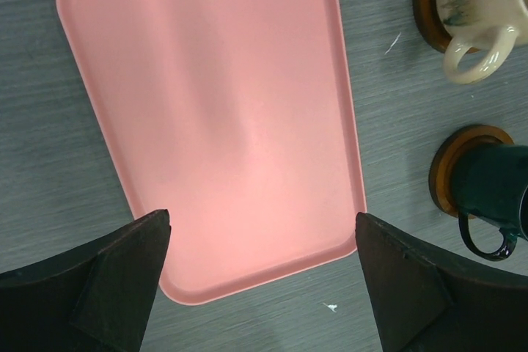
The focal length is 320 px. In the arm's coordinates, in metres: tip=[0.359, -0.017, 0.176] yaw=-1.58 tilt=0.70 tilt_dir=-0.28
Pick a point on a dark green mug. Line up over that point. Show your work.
Dark green mug: at (514, 181)
Going straight down, the gripper lands at: (227, 163)
Gap right in the picture ≈ 0.245 m
Gap up in the picture ≈ -0.013 m
Picture right, in the arm's axes = (cos(yaw), sin(yaw)) = (cos(-1.58), sin(-1.58)) = (-0.009, -1.000)
Picture up, in the arm's axes = (-sin(yaw), cos(yaw)) = (1.000, -0.009)
Move = gap right · picture right + gap up · picture up = 0.245 · (-0.009, -1.000) + (-0.013) · (1.000, -0.009) = (-0.015, -0.245) m
New position = tip + move = (0.359, -0.017) + (-0.015, -0.245) = (0.344, -0.262) m
Distance to move = √((-0.015)² + (-0.245)²) = 0.245 m
Lined up to begin with (within 0.02 m)? 0.245 ≥ 0.02, so no
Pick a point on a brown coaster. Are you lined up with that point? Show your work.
Brown coaster: at (475, 135)
Going straight down, the gripper lands at: (227, 163)
Gap right in the picture ≈ 0.269 m
Gap up in the picture ≈ 0.022 m
Picture right, in the arm's axes = (cos(yaw), sin(yaw)) = (cos(-1.58), sin(-1.58)) = (-0.009, -1.000)
Picture up, in the arm's axes = (-sin(yaw), cos(yaw)) = (1.000, -0.009)
Move = gap right · picture right + gap up · picture up = 0.269 · (-0.009, -1.000) + 0.022 · (1.000, -0.009) = (0.020, -0.269) m
New position = tip + move = (0.359, -0.017) + (0.020, -0.269) = (0.379, -0.286) m
Distance to move = √(0.020² + (-0.269)²) = 0.270 m
Lined up (within 0.02 m)? 0.270 ≥ 0.02, so no
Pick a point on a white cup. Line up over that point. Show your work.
White cup: at (490, 25)
Going straight down, the gripper lands at: (227, 163)
Gap right in the picture ≈ 0.197 m
Gap up in the picture ≈ 0.114 m
Picture right, in the arm's axes = (cos(yaw), sin(yaw)) = (cos(-1.58), sin(-1.58)) = (-0.009, -1.000)
Picture up, in the arm's axes = (-sin(yaw), cos(yaw)) = (1.000, -0.009)
Move = gap right · picture right + gap up · picture up = 0.197 · (-0.009, -1.000) + 0.114 · (1.000, -0.009) = (0.112, -0.198) m
New position = tip + move = (0.359, -0.017) + (0.112, -0.198) = (0.471, -0.215) m
Distance to move = √(0.112² + (-0.198)²) = 0.227 m
Lined up to begin with (within 0.02 m)? 0.227 ≥ 0.02, so no
